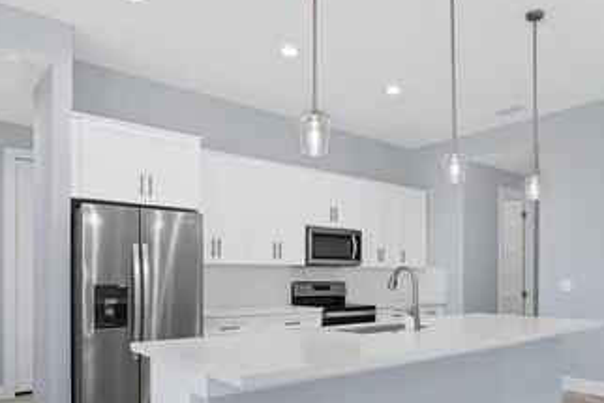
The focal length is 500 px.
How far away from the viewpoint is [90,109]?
459 centimetres

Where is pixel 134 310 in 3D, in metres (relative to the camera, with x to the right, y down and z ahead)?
(-1.18, 0.81, 3.77)

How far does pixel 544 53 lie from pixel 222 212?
3067 millimetres

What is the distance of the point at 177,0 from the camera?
11.6 feet

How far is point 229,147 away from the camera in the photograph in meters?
5.33

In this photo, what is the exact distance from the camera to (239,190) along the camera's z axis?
16.4ft

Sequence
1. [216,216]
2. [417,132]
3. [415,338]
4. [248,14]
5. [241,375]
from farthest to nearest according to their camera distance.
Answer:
[417,132] → [216,216] → [248,14] → [415,338] → [241,375]

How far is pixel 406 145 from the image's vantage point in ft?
22.0

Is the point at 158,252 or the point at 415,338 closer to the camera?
the point at 415,338

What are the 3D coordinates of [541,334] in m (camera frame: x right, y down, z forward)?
(1.34, 0.74, 2.58)

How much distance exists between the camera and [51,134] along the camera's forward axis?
154 inches

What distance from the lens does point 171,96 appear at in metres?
5.04

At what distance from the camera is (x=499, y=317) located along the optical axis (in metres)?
3.35

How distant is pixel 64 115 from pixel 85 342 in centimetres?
156

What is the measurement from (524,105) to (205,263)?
11.6 ft

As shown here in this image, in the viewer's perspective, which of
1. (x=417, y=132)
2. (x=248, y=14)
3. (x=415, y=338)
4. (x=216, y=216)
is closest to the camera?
(x=415, y=338)

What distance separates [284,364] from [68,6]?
3006 millimetres

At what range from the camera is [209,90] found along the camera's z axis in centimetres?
513

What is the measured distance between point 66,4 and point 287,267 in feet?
9.85

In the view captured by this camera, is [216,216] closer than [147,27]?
No

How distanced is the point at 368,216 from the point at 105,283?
3090 millimetres

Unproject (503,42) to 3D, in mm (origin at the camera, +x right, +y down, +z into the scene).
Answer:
(1522, -1173, 3775)
